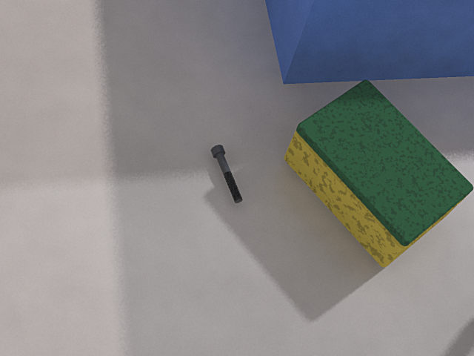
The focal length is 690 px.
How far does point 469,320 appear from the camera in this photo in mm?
387

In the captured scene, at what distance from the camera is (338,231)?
400 millimetres

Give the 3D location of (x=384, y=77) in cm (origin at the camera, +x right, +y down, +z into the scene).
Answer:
(9.7, -6.6, 45.4)

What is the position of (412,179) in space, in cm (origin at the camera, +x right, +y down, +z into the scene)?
(9.6, 0.1, 37.7)

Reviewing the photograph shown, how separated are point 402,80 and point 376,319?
0.167 meters

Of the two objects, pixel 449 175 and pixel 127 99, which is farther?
pixel 127 99

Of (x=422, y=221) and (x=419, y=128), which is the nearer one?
(x=422, y=221)

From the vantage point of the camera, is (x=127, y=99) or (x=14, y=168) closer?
(x=14, y=168)

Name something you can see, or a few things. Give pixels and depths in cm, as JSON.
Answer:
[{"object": "bolt", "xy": [227, 172], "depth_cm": 40.0}]

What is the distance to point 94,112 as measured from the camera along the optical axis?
1.350 feet

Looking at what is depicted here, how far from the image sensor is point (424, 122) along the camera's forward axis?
0.446m

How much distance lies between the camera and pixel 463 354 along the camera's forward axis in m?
0.377

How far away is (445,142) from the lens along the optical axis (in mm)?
441

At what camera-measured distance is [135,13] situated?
17.72 inches

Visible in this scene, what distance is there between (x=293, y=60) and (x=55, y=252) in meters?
0.180

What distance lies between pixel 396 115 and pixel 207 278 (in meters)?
0.142

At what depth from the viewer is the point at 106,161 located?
0.398 meters

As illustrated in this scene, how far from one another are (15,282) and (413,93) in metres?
0.274
